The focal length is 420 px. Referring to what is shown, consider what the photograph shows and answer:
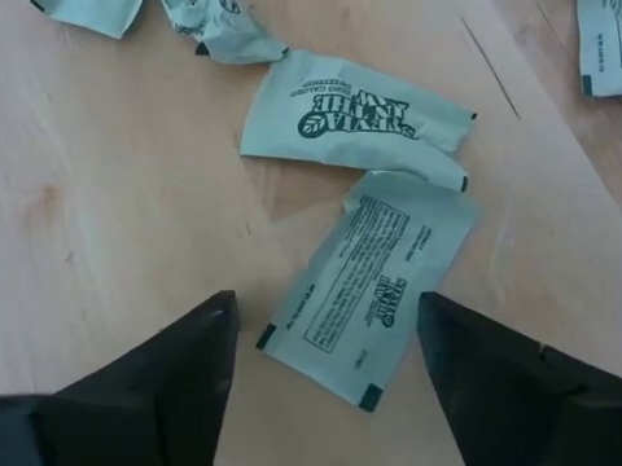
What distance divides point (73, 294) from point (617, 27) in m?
0.167

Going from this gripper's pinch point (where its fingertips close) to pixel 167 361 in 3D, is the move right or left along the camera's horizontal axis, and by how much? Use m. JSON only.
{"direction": "left", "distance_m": 0.028}

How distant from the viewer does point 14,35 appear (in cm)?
11.6

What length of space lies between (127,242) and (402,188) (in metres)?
0.074

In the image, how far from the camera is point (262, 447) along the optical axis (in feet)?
0.334

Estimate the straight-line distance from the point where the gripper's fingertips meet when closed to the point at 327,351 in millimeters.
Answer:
11

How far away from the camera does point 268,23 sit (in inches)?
4.75

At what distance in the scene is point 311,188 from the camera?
11.3 cm

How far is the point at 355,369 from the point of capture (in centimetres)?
10.5

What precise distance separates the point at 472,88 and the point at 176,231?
9.1cm

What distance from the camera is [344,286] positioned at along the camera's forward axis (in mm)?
108

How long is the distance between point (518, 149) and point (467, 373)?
6.8 centimetres

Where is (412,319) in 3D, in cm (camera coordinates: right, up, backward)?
(2.6, -2.2, -10.8)

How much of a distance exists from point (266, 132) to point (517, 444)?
88 millimetres

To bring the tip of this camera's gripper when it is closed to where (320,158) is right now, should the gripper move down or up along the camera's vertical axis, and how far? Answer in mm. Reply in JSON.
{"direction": "up", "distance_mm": 39}

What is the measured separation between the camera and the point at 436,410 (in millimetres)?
106

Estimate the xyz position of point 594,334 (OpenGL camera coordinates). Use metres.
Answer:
(0.074, -0.027, -0.111)

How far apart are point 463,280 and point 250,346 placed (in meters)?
0.058

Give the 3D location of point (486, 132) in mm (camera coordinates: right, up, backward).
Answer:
(49, 28, -119)

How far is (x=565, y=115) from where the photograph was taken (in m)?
0.121

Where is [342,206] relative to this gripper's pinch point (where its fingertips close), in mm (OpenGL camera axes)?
(3, 27, -3)

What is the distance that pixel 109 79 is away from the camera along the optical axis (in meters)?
0.115
